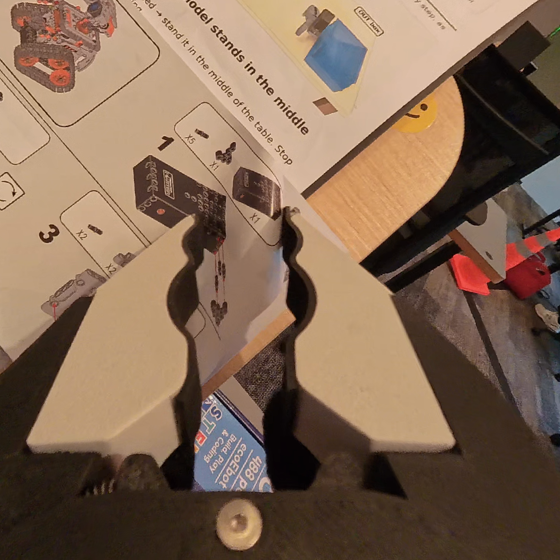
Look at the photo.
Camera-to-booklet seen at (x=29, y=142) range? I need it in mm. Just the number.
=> 141
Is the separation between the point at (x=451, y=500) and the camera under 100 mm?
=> yes
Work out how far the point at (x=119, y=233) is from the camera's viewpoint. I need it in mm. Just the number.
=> 146
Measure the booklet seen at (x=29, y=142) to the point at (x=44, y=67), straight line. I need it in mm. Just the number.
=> 32
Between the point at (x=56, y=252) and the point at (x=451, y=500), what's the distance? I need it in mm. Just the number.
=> 143
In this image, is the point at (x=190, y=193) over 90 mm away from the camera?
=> yes
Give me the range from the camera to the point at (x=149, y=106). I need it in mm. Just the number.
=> 150
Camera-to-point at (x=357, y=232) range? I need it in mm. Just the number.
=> 164
